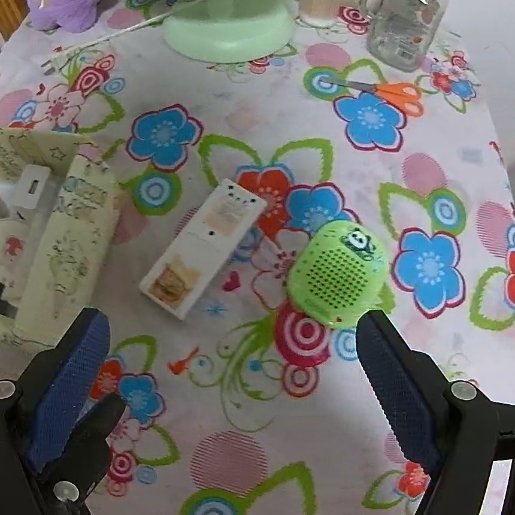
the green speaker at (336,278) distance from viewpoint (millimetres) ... 294
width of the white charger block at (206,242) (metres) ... 0.045
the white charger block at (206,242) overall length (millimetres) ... 120
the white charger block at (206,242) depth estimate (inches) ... 11.7
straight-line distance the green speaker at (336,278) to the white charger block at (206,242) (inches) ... 4.4
